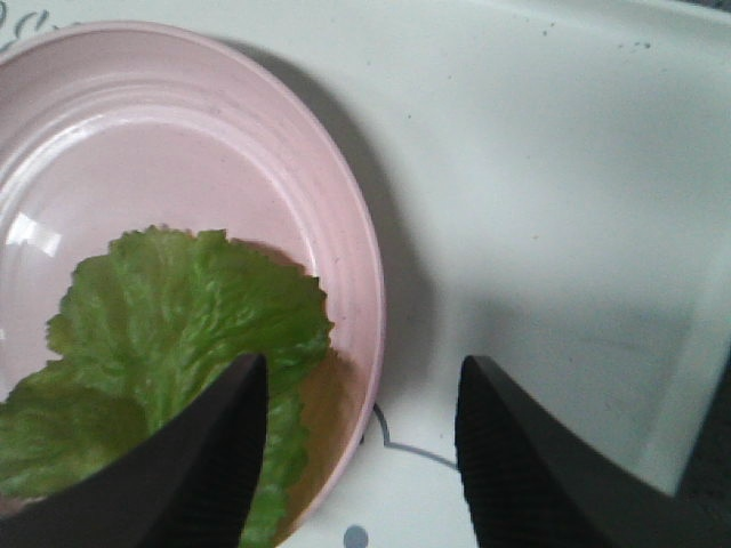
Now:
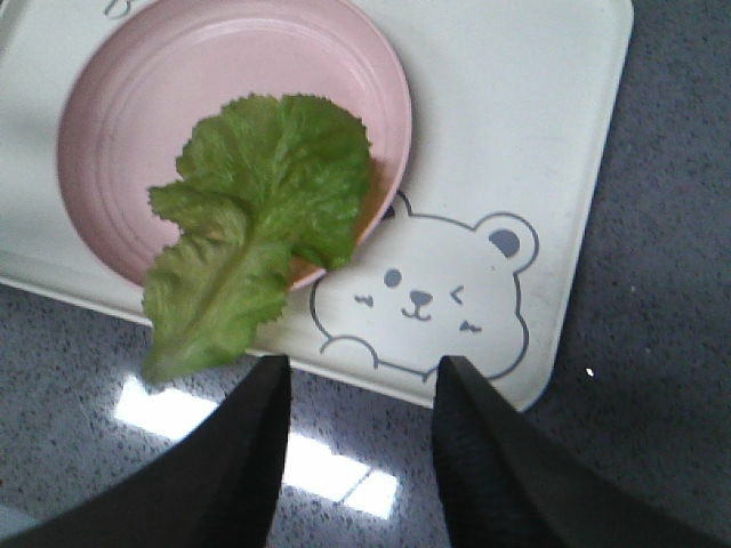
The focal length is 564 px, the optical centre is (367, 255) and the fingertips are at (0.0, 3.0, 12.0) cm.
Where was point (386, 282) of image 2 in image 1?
[347, 545]
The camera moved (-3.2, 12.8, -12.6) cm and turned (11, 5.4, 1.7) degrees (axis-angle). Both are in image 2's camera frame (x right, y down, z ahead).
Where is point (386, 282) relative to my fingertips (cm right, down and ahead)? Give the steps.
In image 1: (347, 545)
Lens distortion: small
Without the rotation = (347, 545) rotated by (-11, -5.4, -1.7) degrees = (299, 704)
Parallax in y = 704 - 282 = 422 px
Pixels from centre = 704 - 255 = 449 px
Depth = (focal length · move down - pixels from centre · move ahead) / parallax = (564 · 12.8 - 449 · (-12.6)) / 422 = (7219.2 - (-5657.4)) / 422 = 12876.6 / 422 = 30.5 cm
Right of the camera = (x - centre x) · depth / focal length = (386 - 367) · 30.5 / 564 = 1.0 cm
Down from the camera = (y - centre y) · depth / focal length = (282 - 255) · 30.5 / 564 = 1.5 cm
From the fingertips = (right, down, depth) - fingertips = (1.0, 1.5, 30.5) - (0.0, 3.0, 12.0) = (1.0, -1.5, 18.5) cm
Between the fingers? no
